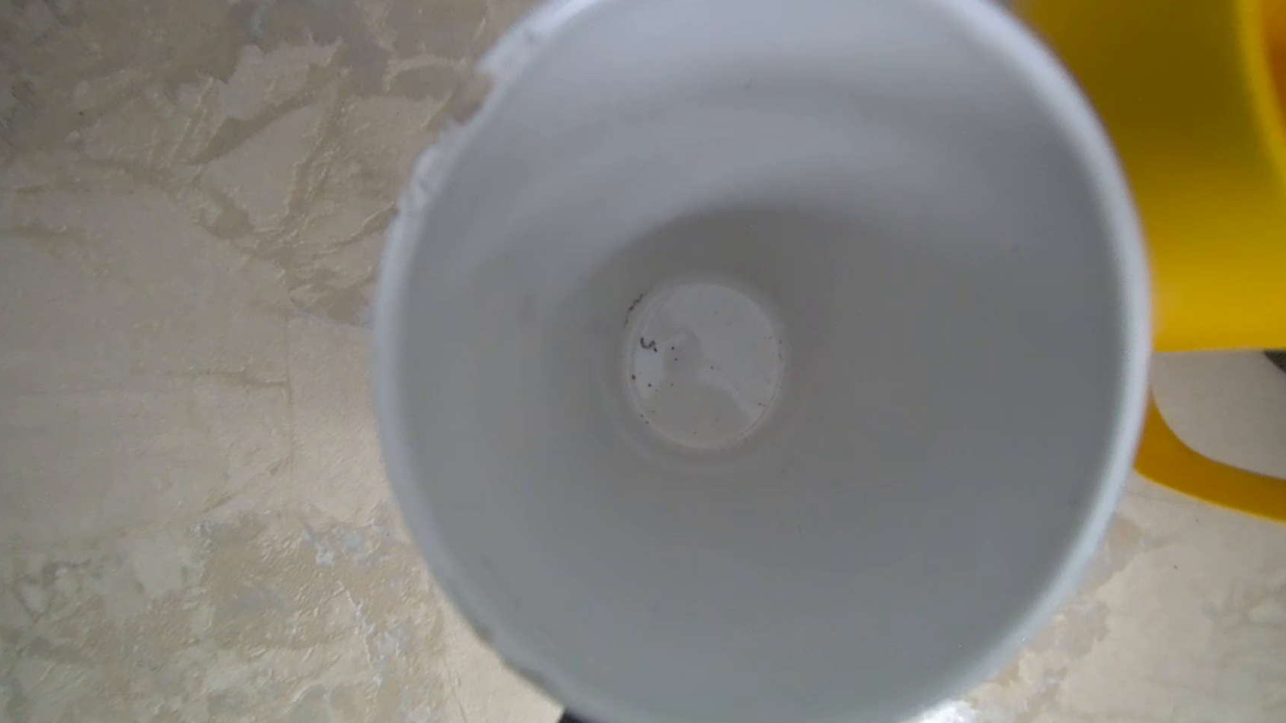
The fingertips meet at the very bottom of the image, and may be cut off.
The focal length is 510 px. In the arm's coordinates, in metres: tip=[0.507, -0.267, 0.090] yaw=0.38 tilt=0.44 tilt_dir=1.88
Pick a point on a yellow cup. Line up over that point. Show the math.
Yellow cup: at (1256, 79)
Where the gripper would land: (685, 698)
Offset right in the picture: about 0.057 m
Offset up in the picture: about 0.084 m
Picture right, in the arm's axes = (cos(yaw), sin(yaw)) = (cos(0.38), sin(0.38)) = (0.929, 0.371)
Picture up, in the arm's axes = (-sin(yaw), cos(yaw)) = (-0.371, 0.929)
Move = offset right * picture right + offset up * picture up = 0.057 * (0.929, 0.371) + 0.084 * (-0.371, 0.929) = (0.022, 0.099) m
Target = tip + move = (0.507, -0.267) + (0.022, 0.099) = (0.529, -0.168) m
Distance to move = sqrt(0.022^2 + 0.099^2) = 0.101 m
Lined up before the move (within 0.02 m)? 0.101 >= 0.02, so no
